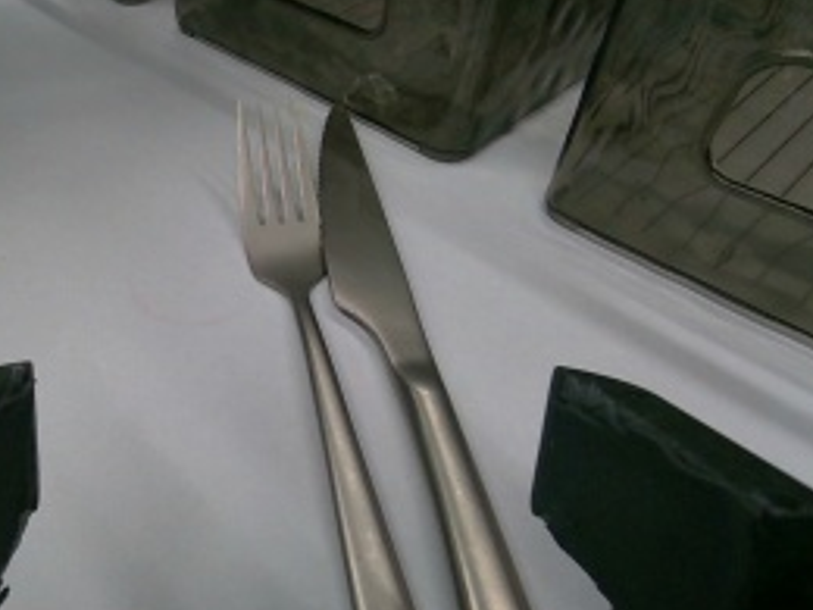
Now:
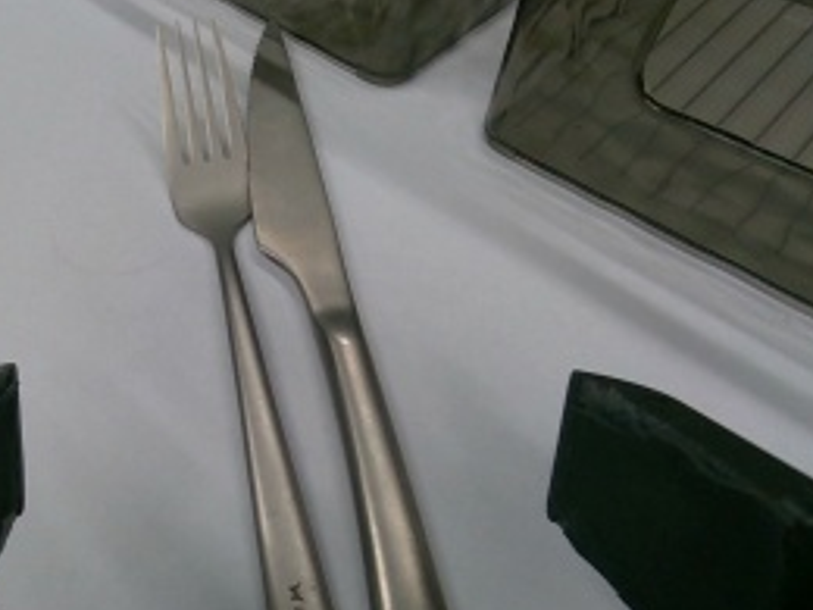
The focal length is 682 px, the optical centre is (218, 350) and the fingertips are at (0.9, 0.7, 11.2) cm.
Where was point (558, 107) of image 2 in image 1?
[618, 183]
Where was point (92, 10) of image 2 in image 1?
[170, 89]
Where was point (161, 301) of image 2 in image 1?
[240, 350]
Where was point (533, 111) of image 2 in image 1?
[593, 186]
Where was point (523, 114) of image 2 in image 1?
[584, 189]
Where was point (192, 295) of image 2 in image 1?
[270, 345]
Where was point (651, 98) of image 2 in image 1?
[716, 170]
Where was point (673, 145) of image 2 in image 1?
[736, 218]
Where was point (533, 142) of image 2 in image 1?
[594, 214]
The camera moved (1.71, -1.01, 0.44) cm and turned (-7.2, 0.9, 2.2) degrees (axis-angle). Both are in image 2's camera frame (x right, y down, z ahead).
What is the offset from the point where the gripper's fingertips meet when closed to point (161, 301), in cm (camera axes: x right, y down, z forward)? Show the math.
In image 1: (240, 350)
Lens distortion: small
With the camera's turn undone = (240, 350) rotated by (7.2, -0.9, -2.2) degrees = (228, 263)
Parallax in x = 228 − 161 = 67 px
Pixels from centre = 228 − 218 = 10 px
Depth = (focal length × move right − pixels from centre × move ahead) / parallax = (682 × 1.71 − 10 × 0.44) / 67 = (1166.22 − 4.4) / 67 = 1161.82 / 67 = 17.3 cm
Right of the camera = (x − centre x) × depth / focal length = (161 − 218) × 17.3 / 682 = -1.4 cm
Down from the camera = (y − centre y) × depth / focal length = (301 − 350) × 17.3 / 682 = -1.2 cm
Offset = (right, down, depth) − fingertips = (-1.4, -1.2, 17.3) − (0.9, 0.7, 11.2) = (-2.3, -1.9, 6.1) cm
Between the fingers? no
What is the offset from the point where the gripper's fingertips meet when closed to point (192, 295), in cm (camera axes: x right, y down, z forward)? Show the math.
In image 1: (270, 345)
Lens distortion: small
With the camera's turn undone = (270, 345) rotated by (7.2, -0.9, -2.2) degrees = (258, 257)
Parallax in x = 258 − 192 = 66 px
Pixels from centre = 258 − 218 = 40 px
Depth = (focal length × move right − pixels from centre × move ahead) / parallax = (682 × 1.71 − 40 × 0.44) / 66 = (1166.22 − 17.6) / 66 = 1148.62 / 66 = 17.4 cm
Right of the camera = (x − centre x) × depth / focal length = (192 − 218) × 17.4 / 682 = -0.7 cm
Down from the camera = (y − centre y) × depth / focal length = (295 − 350) × 17.4 / 682 = -1.4 cm
Offset = (right, down, depth) − fingertips = (-0.7, -1.4, 17.4) − (0.9, 0.7, 11.2) = (-1.6, -2.1, 6.2) cm
Between the fingers? no
